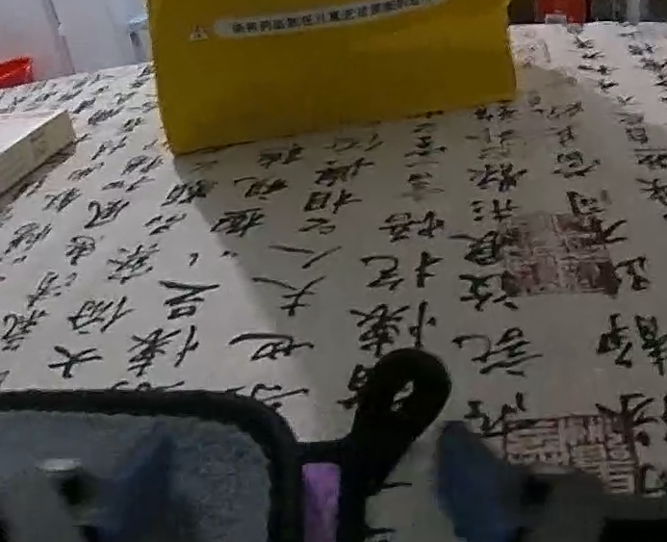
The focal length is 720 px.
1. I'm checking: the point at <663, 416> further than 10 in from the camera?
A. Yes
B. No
B
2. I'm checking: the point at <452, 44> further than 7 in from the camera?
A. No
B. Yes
B
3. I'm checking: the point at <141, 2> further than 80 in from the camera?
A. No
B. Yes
B
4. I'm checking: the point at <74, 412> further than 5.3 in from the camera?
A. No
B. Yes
B
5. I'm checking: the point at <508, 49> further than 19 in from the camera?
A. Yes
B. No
B
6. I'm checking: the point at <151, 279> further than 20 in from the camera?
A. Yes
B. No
B
